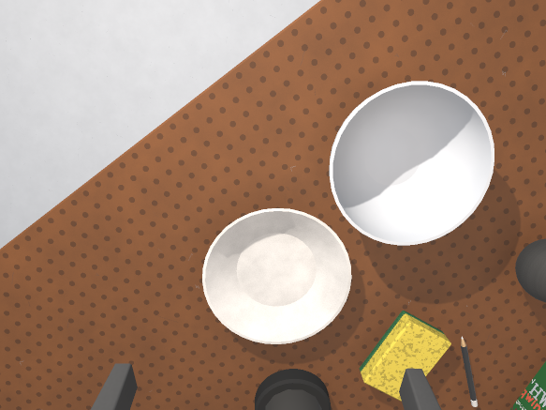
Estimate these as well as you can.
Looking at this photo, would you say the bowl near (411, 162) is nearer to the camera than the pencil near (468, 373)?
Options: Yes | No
Yes
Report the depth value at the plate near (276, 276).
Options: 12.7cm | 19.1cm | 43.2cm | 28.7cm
43.2cm
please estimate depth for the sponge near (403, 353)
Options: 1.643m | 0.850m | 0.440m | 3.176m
0.440m
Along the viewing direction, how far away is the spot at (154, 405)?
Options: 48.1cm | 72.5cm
48.1cm
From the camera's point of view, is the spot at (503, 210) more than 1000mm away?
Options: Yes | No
No
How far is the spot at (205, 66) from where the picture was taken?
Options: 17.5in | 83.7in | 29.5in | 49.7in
49.7in
